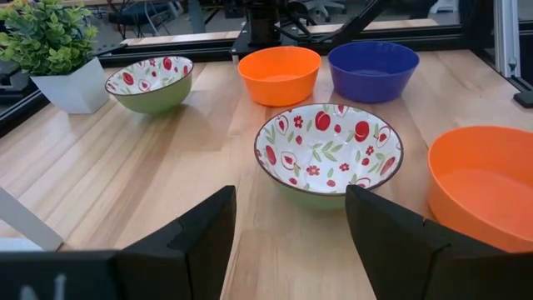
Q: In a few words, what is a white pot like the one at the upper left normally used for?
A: Holding a plant
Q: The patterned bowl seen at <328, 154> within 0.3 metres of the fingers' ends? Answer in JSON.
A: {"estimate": true}
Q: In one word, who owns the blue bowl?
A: Unknown; the photo can't tell who owns it.
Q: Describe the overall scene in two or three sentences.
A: Several bowls in different colours sit on a light wooden tabletop, some plain and some decorated inside with a red and green print. A leafy plant in a white pot stands at the upper left. Two dark gripper fingers reach in from the bottom of the view.
